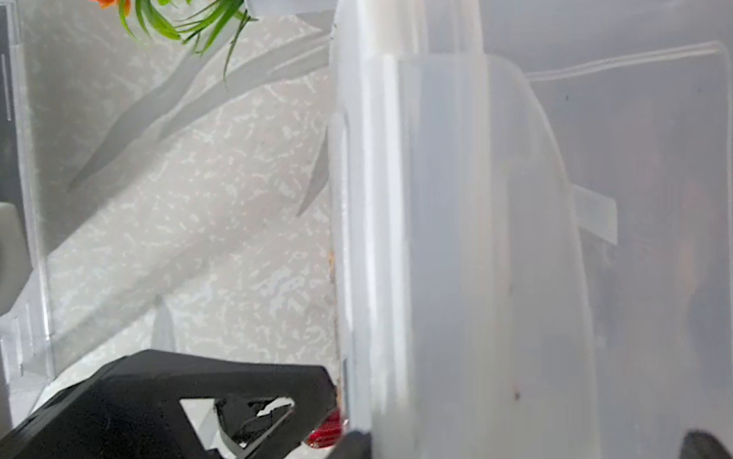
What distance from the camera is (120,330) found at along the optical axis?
2.197 feet

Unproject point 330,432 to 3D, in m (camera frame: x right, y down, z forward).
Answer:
(-0.023, 0.161, 0.571)

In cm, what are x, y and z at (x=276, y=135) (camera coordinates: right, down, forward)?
(-8.3, -9.0, 61.6)

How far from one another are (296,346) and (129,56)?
0.32 metres

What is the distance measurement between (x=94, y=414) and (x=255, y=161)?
15.78 inches

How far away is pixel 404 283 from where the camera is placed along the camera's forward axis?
10.2 centimetres

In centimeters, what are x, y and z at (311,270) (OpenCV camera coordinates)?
(-5.0, 3.6, 66.7)

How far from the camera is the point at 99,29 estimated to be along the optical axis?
57.4 centimetres

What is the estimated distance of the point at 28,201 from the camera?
611mm

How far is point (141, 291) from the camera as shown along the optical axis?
65.9cm

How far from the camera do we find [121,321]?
26.27 inches

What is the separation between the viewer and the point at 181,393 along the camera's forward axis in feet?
0.79

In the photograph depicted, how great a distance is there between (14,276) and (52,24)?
0.43m

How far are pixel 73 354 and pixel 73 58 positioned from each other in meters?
0.26

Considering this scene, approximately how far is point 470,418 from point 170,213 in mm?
570

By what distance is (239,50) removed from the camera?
1.925 feet

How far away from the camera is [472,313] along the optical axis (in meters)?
0.10

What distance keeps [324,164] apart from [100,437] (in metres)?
0.41
